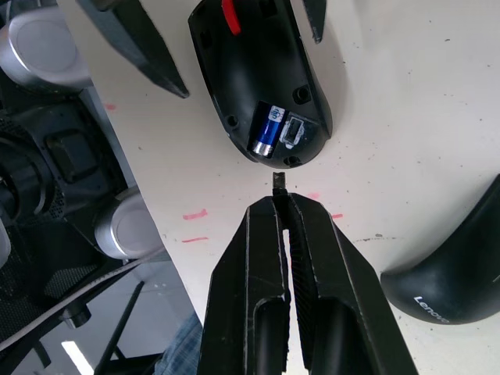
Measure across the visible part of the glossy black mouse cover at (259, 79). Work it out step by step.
Actual size ≈ 5.6 cm
Edge pixels: (212, 97), (308, 61)
Apparent size = √((308 − 212)² + (97 − 61)²) = 103 px
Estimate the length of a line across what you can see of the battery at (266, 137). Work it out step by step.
Actual size ≈ 2.7 cm
Edge pixels: (260, 154), (279, 108)
Apparent size = √((279 − 260)² + (154 − 108)²) = 50 px
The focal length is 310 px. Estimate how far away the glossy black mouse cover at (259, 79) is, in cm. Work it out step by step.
Distance from the camera = focal length × actual size ÷ apparent size = 310 × 5.6 ÷ 103 = 16.9 cm
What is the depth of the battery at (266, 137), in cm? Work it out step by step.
Distance from the camera = focal length × actual size ÷ apparent size = 310 × 2.7 ÷ 50 = 16.7 cm
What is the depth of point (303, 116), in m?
0.16
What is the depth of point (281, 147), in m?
0.17
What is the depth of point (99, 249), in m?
0.40
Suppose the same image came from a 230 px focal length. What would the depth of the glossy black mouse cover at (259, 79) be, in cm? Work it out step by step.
Distance from the camera = focal length × actual size ÷ apparent size = 230 × 5.6 ÷ 103 = 12.5 cm
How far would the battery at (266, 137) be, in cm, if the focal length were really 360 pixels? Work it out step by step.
Distance from the camera = focal length × actual size ÷ apparent size = 360 × 2.7 ÷ 50 = 19.4 cm
